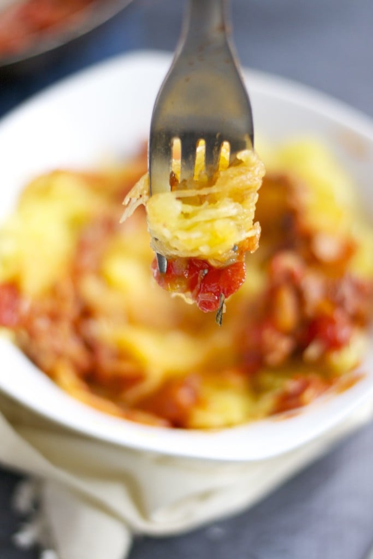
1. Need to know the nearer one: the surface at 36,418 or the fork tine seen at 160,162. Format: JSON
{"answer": "fork tine seen at 160,162"}
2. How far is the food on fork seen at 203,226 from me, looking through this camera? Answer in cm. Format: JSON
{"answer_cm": 24.2}
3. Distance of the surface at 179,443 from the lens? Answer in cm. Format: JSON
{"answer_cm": 29.9}
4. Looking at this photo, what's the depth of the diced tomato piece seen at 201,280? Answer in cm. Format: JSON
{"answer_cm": 25.1}
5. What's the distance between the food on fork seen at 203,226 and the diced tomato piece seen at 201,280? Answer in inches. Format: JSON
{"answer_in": 0.6}
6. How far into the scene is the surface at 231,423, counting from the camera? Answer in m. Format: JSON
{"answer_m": 0.327}
